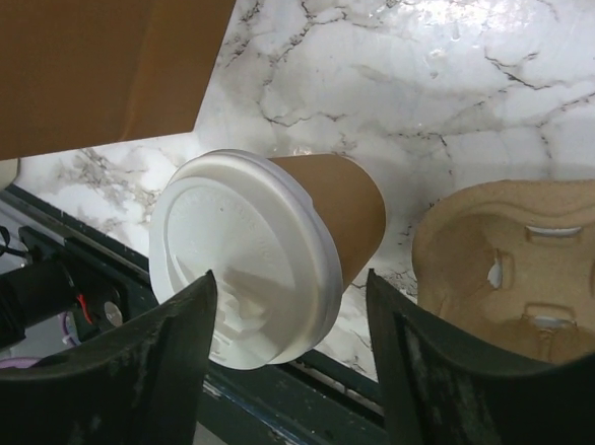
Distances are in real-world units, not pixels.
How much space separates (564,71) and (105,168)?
0.344m

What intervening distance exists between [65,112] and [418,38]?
0.549 feet

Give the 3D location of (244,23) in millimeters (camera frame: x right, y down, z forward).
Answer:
(-31, -115, 233)

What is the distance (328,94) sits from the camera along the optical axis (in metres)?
0.216

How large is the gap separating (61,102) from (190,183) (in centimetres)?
8.5

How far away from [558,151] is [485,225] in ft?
0.139

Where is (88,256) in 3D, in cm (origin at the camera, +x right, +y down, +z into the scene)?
(-21.8, 3.6, 41.8)

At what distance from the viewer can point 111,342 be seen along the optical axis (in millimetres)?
88

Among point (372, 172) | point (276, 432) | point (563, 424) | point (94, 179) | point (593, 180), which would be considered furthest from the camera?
point (94, 179)

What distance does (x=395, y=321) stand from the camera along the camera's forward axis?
0.320 ft

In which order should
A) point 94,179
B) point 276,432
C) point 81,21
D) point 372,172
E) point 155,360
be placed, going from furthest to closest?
point 94,179 → point 276,432 → point 372,172 → point 81,21 → point 155,360

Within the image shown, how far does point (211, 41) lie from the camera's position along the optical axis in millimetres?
238

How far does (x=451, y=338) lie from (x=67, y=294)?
45.4 cm

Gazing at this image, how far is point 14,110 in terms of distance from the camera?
168mm

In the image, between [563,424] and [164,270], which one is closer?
[563,424]

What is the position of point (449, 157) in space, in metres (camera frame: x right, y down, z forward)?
(0.073, -0.031, 0.190)

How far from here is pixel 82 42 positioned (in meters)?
0.172

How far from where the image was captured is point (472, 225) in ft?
0.558

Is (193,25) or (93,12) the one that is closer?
(93,12)

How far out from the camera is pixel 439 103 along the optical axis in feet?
0.608

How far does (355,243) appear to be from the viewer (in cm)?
16.4

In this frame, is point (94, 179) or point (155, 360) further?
point (94, 179)

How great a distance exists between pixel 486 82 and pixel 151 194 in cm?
26.0
